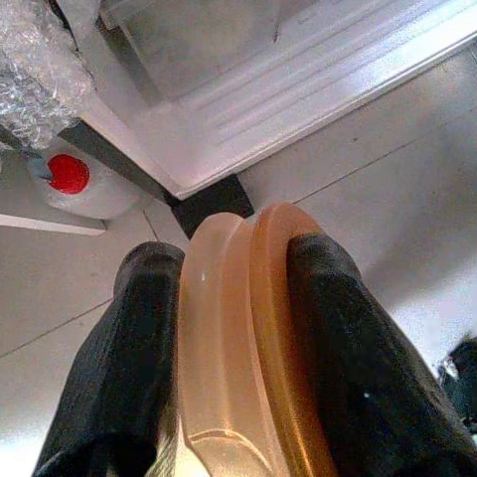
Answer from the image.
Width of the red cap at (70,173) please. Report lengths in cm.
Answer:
3.8cm wide.
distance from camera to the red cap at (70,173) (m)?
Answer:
It's about 0.430m away.
